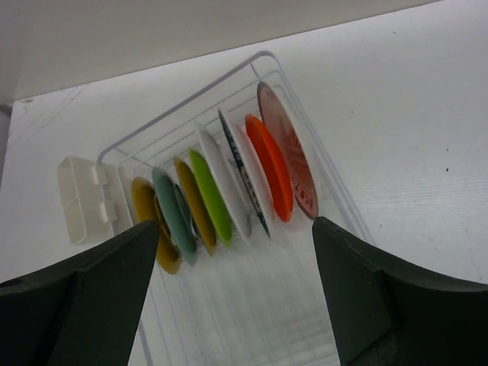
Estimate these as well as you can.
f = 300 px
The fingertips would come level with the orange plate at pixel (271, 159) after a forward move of 5.9 inches.
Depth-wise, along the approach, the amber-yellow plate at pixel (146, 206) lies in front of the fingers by 5.7 inches.
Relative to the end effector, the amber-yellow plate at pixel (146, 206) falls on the left.
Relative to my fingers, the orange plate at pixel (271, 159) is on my right.
